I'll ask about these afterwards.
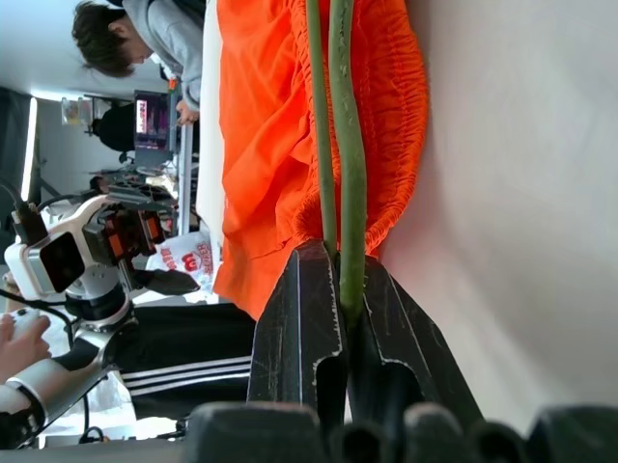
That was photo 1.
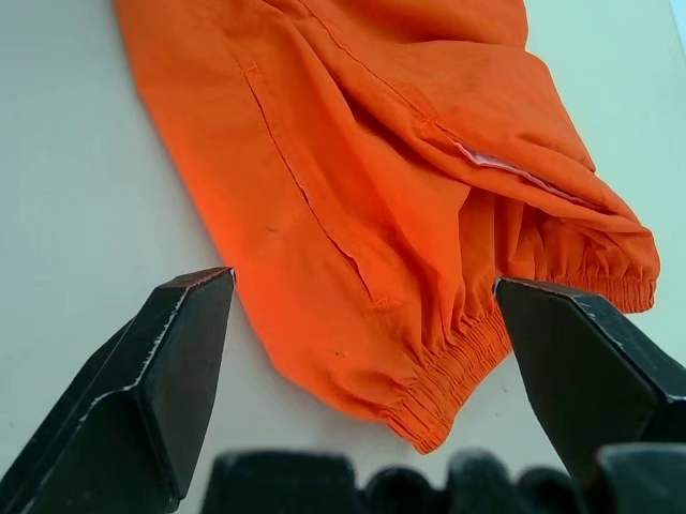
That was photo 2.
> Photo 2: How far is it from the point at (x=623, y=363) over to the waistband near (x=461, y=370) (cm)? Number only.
11.3
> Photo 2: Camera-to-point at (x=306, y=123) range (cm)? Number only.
17.9
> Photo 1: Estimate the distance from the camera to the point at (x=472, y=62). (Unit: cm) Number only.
13.0
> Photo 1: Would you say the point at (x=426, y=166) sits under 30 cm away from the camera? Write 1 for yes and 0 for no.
1
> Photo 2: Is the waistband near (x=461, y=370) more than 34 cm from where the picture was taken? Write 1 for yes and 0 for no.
0
